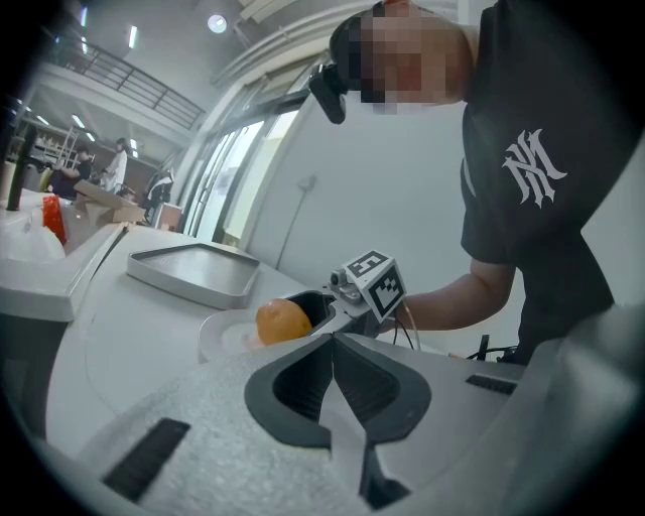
**What is the direct line distance between the bun @ (282,323) and the spot at (392,266)?**
Roughly 14.7 cm

**For this image, determine the depth of the bun @ (282,323).**
Roughly 15.9 cm

**how far is the spot at (306,134) from the spot at (199,187) in real life**
Roughly 220.0 cm

**Give me the depth of the spot at (392,266).**
Roughly 18.1 cm

**How far is the spot at (199,187) from where the picture was taken?**
Roughly 186.5 cm

**Looking at this photo, what's the depth of the spot at (369,285)?**
Roughly 16.6 cm

